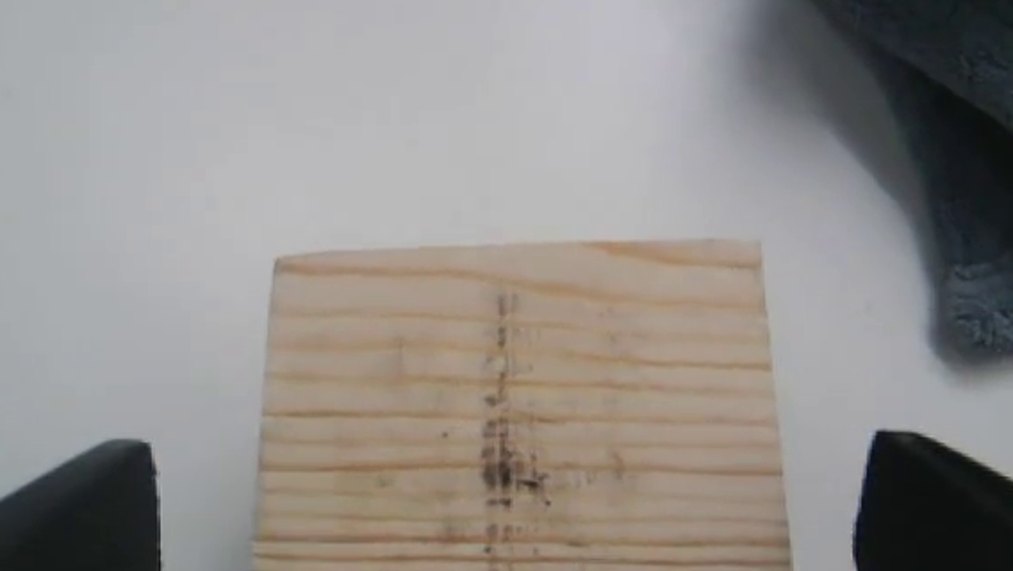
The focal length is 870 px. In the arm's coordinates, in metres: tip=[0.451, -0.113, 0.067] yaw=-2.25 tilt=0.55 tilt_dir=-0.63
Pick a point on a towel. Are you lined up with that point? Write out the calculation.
Towel: at (955, 0)
Spot straight below the gripper: (514, 528)
Offset right in the picture ≈ 0.099 m
Offset up in the picture ≈ 0.115 m
Picture right, in the arm's axes = (cos(yaw), sin(yaw)) = (cos(-2.25), sin(-2.25)) = (-0.628, -0.778)
Picture up, in the arm's axes = (-sin(yaw), cos(yaw)) = (0.778, -0.628)
Move = offset right × picture right + offset up × picture up = 0.099 × (-0.628, -0.778) + 0.115 × (0.778, -0.628) = (0.027, -0.149) m
New position = tip + move = (0.451, -0.113) + (0.027, -0.149) = (0.478, -0.262) m
Length of the move = √(0.027² + (-0.149)²) = 0.151 m
Lined up (within 0.02 m)? 0.151 ≥ 0.02, so no
